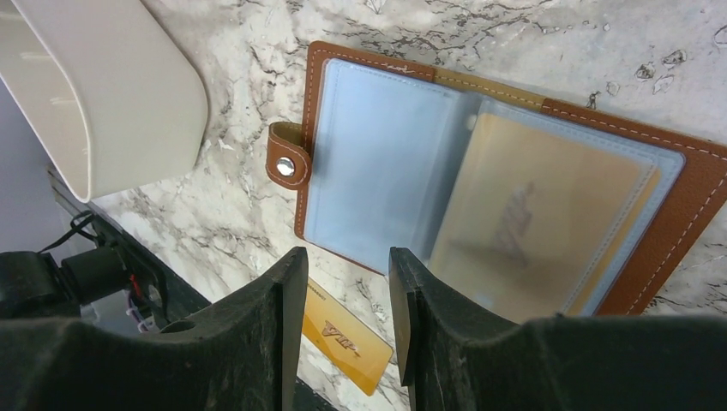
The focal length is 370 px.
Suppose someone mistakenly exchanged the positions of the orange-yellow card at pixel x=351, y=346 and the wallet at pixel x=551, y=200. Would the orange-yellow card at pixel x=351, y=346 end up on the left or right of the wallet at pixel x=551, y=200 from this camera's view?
Right.

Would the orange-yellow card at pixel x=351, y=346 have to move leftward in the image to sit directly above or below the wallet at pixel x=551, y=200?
No.

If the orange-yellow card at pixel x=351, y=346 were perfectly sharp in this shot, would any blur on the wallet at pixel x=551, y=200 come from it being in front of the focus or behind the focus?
In front of the focus.

